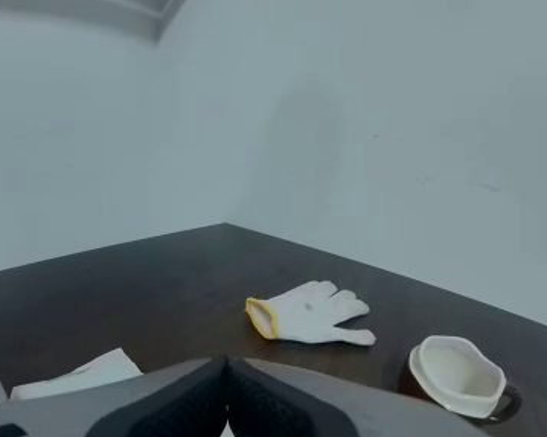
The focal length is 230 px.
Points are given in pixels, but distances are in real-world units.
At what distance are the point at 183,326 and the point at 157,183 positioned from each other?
984 mm

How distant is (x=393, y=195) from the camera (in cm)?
59.2

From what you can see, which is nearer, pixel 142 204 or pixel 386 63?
pixel 386 63

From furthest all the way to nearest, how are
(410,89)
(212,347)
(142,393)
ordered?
1. (410,89)
2. (212,347)
3. (142,393)

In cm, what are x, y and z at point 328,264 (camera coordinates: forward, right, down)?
(58.0, 14.0, 11.3)

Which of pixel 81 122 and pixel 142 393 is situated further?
pixel 81 122

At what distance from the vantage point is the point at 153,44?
99.2cm

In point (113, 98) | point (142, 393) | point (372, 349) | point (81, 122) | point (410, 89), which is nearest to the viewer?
point (142, 393)

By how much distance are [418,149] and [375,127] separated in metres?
0.123

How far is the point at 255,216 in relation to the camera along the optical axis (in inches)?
31.50

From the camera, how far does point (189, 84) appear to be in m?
0.903

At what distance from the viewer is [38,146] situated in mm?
641

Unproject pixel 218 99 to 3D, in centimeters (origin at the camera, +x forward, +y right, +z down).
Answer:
(83.4, -19.6, -46.4)

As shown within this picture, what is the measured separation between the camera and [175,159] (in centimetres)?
97.7

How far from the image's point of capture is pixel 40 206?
67.1cm

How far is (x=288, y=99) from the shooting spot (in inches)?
27.70

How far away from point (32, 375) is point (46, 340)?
59 mm

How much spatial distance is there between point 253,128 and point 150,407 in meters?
0.812

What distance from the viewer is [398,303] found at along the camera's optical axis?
423 mm

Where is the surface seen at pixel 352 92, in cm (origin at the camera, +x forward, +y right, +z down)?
(61.3, 22.7, -34.9)

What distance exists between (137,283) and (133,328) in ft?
0.412

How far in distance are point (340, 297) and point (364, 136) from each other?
43.7 cm

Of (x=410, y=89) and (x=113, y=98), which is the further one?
(x=113, y=98)
